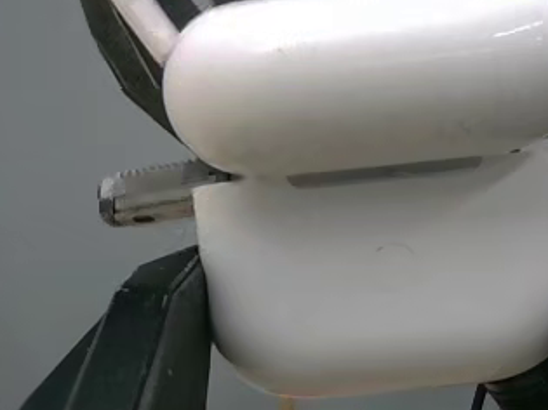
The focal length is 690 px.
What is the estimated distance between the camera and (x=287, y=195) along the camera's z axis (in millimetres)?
89

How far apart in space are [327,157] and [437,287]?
22 mm

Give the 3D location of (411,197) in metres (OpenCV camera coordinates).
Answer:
(0.018, -0.001, 0.087)

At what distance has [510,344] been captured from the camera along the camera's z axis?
0.085 meters

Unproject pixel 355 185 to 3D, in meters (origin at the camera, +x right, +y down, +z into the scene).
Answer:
(0.011, -0.003, 0.088)

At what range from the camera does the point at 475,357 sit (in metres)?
0.086

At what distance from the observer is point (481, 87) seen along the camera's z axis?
0.240 feet

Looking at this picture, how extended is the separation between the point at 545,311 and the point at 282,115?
42 millimetres

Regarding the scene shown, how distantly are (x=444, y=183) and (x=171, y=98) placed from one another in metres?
0.035

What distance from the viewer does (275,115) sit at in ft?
0.252

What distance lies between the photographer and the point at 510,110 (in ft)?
0.245

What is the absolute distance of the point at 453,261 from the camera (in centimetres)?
8.6

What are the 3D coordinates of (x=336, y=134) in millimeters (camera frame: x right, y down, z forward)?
(7, -8, 78)

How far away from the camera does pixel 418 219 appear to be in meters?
0.087

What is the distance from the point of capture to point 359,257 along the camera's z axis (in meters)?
0.088

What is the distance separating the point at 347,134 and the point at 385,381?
34mm

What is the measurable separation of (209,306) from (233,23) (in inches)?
1.47

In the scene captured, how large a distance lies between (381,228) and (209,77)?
2.9cm
